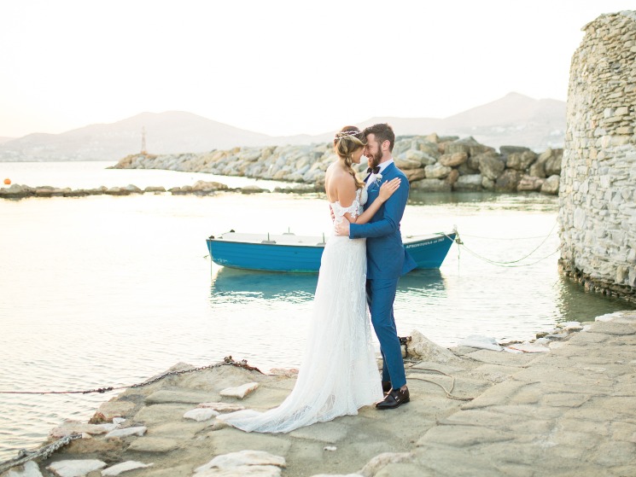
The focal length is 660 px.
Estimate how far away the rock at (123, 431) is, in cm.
396.7
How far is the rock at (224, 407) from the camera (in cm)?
439.5
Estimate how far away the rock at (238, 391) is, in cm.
474.2
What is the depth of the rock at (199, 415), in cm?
422.3
